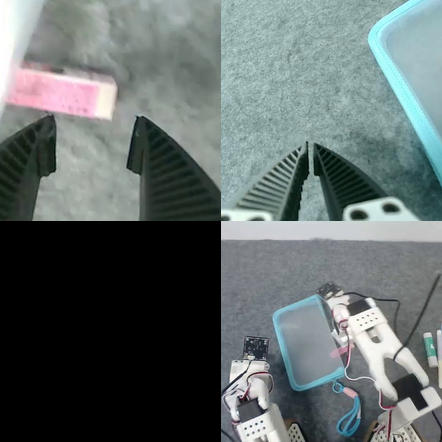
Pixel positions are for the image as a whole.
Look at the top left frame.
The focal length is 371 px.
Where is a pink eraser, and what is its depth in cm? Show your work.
Location: (61, 92)
Edge pixels: (10, 81), (116, 97)
Size in pixels = √((116 - 10)² + (97 - 81)²) = 107 px
Real size ≈ 4.7 cm
Distance from the camera = focal length × real size / size in pixels = 371 × 4.7 / 107 = 16.3 cm
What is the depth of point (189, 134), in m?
0.181
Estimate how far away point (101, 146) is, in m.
0.182
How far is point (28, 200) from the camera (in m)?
0.104
